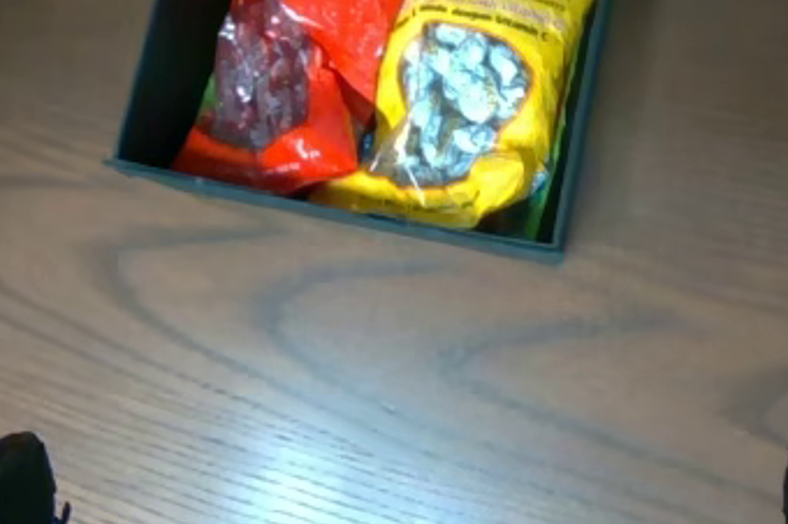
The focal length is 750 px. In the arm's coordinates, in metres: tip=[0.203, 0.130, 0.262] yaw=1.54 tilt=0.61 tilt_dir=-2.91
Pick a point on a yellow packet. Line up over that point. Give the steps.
Yellow packet: at (490, 24)
Going straight down, the gripper lands at: (513, 376)
Error right in the picture ≈ -0.004 m
Error up in the picture ≈ 0.150 m
Picture right, in the arm's axes = (cos(yaw), sin(yaw)) = (cos(1.54), sin(1.54)) = (0.031, 1.000)
Picture up, in the arm's axes = (-sin(yaw), cos(yaw)) = (-1.000, 0.031)
Move = error right * picture right + error up * picture up = -0.004 * (0.031, 1.000) + 0.150 * (-1.000, 0.031) = (-0.150, 0.001) m
Goal = tip + move = (0.203, 0.130) + (-0.150, 0.001) = (0.053, 0.131) m
Distance to move = sqrt((-0.150)^2 + 0.001^2) = 0.150 m
Lined up already (within 0.02 m)? 0.150 >= 0.02, so no
